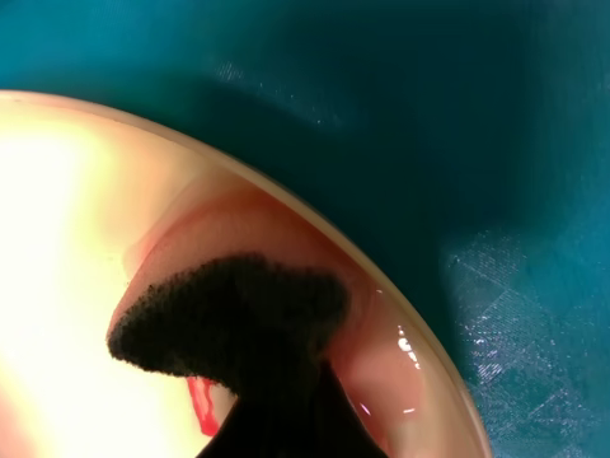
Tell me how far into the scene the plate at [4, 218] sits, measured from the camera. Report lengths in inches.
Somewhere near 4.3in.
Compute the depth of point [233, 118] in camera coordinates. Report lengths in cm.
It's roughly 8.8cm from the lens.
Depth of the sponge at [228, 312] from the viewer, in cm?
It's roughly 7.7cm from the lens.
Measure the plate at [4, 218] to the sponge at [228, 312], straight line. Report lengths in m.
The distance is about 0.077m.
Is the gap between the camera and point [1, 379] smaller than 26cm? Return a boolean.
True
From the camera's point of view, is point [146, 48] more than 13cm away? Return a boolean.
False
